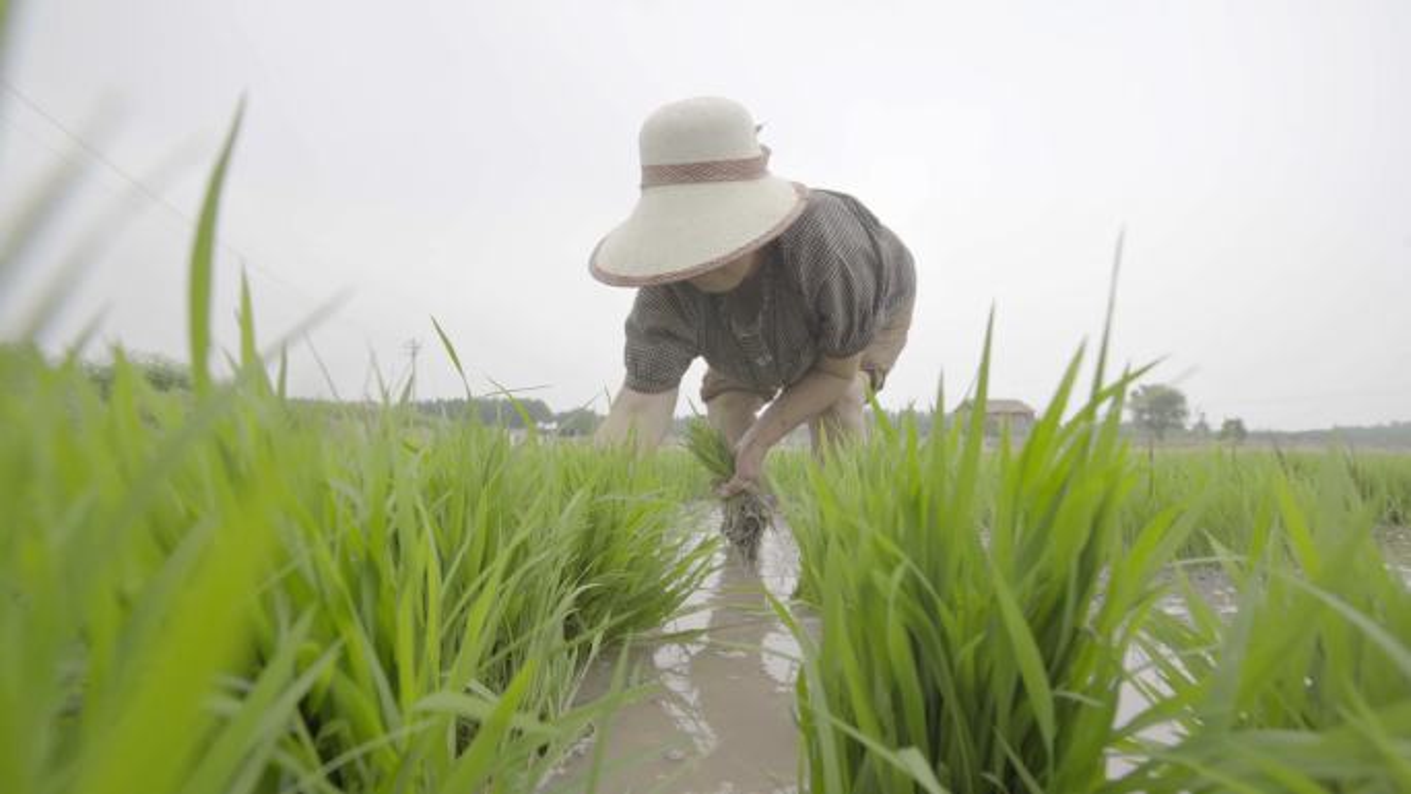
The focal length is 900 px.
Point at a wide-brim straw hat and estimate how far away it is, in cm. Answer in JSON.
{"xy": [698, 196], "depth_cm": 140.7}
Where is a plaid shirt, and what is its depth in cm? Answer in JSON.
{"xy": [778, 304], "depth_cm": 171.1}
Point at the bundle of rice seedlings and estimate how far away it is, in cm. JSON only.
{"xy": [737, 506], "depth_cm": 172.4}
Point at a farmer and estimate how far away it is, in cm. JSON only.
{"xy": [747, 291], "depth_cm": 171.2}
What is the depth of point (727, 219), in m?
1.36
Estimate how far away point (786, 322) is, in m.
1.73
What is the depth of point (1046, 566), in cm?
64.7
